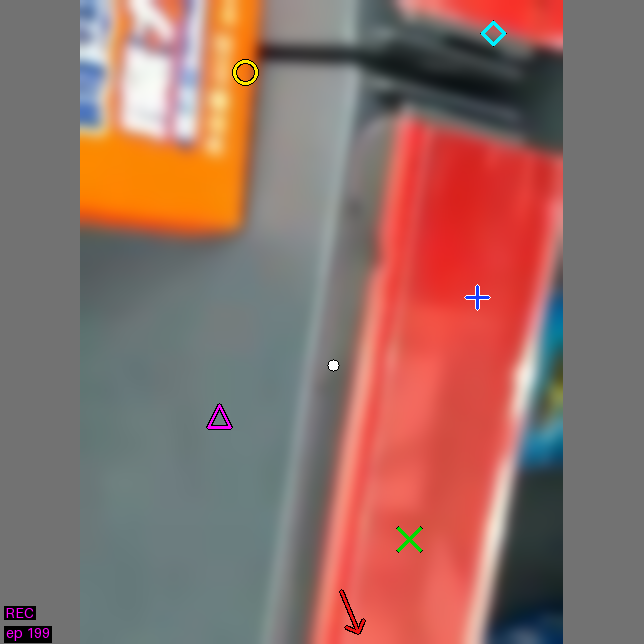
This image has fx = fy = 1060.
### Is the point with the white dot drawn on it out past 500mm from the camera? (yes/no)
No

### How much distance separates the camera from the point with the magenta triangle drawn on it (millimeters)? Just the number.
237

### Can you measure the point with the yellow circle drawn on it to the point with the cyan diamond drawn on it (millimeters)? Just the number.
52

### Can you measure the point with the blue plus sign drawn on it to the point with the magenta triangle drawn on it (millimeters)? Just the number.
63

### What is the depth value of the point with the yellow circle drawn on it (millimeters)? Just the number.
226

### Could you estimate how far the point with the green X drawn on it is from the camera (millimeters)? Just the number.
223

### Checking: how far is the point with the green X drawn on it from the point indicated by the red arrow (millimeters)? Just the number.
23

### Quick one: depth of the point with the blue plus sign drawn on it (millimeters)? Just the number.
220

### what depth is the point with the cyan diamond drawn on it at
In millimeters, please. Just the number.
213

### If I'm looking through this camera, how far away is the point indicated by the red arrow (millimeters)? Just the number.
220

